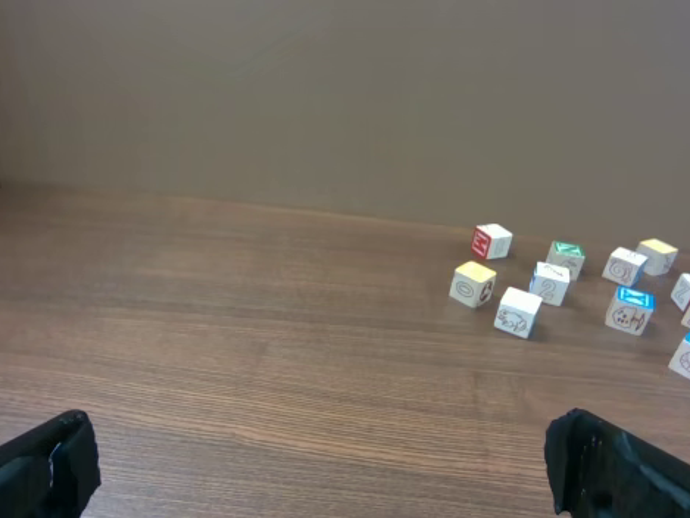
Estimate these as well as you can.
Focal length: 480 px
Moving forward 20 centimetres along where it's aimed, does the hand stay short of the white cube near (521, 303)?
Yes.
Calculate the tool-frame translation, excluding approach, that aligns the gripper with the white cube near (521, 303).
It's 165 millimetres to the right and 138 millimetres down.
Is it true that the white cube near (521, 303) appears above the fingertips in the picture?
Yes.
